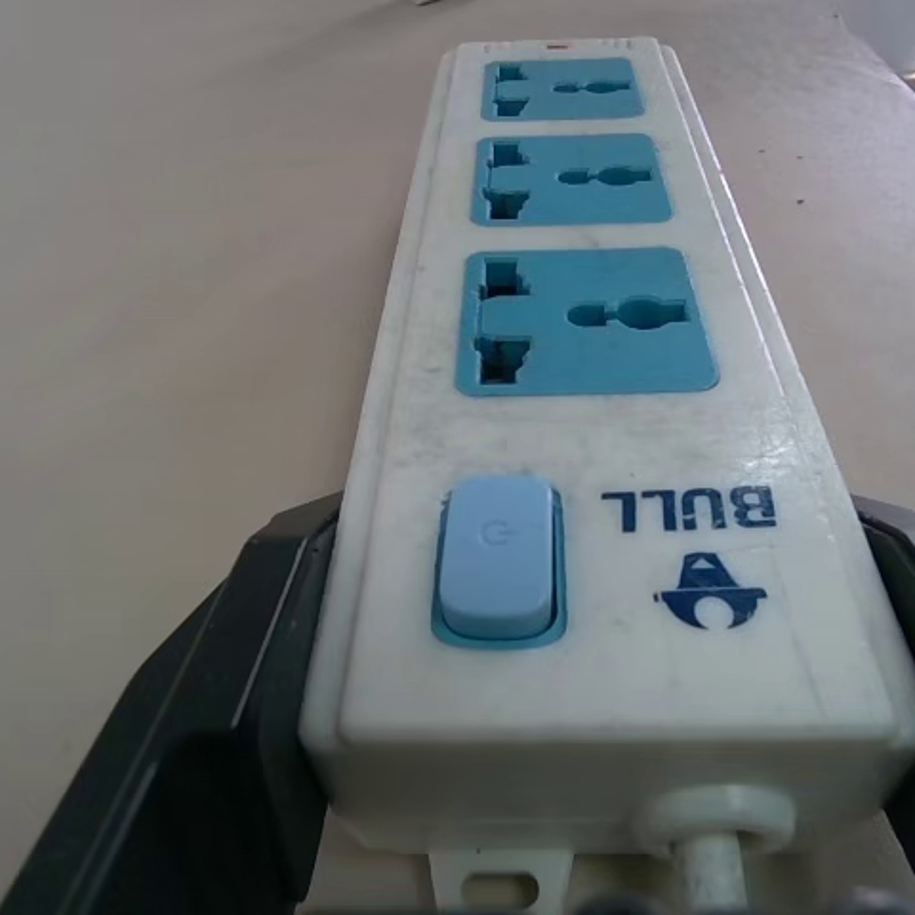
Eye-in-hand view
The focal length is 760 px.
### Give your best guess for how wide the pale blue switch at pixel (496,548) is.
0.011 m

